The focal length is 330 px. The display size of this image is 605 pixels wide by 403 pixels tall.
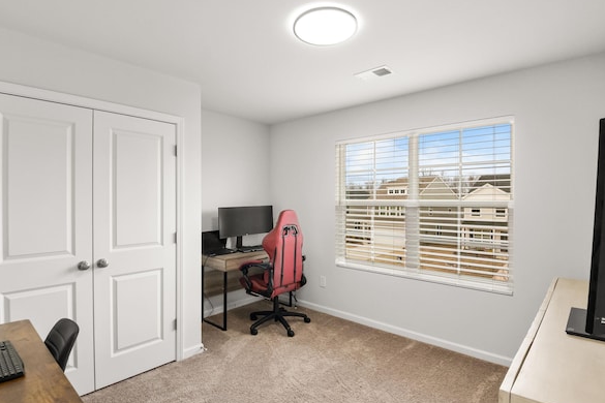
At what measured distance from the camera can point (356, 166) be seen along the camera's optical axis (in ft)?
12.3

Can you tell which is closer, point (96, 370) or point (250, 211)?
point (96, 370)

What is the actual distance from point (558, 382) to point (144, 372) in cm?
272

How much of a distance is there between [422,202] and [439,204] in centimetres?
16

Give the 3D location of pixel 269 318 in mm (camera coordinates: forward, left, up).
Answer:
(3513, 348, -1244)

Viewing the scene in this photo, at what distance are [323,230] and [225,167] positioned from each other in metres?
1.44

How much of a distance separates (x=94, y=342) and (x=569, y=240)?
3.51 m

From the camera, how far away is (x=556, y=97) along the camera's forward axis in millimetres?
2422

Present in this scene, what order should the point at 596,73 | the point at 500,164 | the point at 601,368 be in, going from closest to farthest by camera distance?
1. the point at 601,368
2. the point at 596,73
3. the point at 500,164

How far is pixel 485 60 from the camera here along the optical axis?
7.92 ft

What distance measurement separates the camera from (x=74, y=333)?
1464mm

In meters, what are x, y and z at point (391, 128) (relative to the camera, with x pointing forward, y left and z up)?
(3.37, -0.91, 0.74)

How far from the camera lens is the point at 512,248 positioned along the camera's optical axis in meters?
2.65

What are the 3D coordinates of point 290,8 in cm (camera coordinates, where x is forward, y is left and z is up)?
(180, 6, 103)

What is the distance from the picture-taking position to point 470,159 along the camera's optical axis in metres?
2.90

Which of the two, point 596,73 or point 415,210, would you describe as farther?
point 415,210

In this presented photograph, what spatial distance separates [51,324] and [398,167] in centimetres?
311

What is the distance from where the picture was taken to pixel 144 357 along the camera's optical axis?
263cm

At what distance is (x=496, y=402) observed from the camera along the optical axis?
218cm

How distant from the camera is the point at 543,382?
994mm

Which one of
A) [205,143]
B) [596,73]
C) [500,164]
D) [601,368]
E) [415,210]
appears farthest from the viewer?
[205,143]

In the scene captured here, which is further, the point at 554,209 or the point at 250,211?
the point at 250,211

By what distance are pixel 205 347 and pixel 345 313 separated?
1556 millimetres
